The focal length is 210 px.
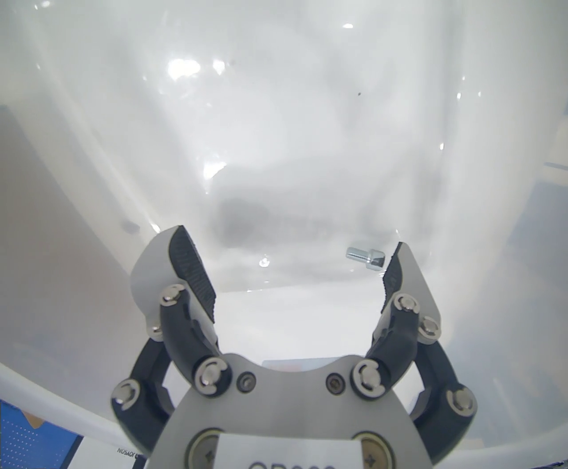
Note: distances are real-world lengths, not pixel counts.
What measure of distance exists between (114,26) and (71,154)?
0.073 metres

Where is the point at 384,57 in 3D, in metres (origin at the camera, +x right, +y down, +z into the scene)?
(0.046, -0.078, 0.088)

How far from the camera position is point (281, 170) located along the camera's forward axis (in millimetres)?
126

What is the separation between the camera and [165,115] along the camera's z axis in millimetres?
111

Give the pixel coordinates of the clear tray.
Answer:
[191,69]

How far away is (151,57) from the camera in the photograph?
0.095 m

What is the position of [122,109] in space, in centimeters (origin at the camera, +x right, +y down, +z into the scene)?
(-8.5, -6.8, 11.0)

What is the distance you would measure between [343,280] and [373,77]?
0.135m

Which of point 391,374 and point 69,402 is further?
point 69,402

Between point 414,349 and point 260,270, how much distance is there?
123mm

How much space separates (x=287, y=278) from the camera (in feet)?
0.580

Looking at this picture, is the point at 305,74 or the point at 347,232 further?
the point at 347,232

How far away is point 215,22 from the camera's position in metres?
0.085

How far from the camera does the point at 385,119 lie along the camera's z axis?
0.104 meters

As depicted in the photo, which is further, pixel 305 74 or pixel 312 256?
pixel 312 256

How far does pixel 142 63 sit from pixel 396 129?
130 millimetres

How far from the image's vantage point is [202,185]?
0.136 metres

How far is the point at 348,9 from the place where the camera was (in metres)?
0.079
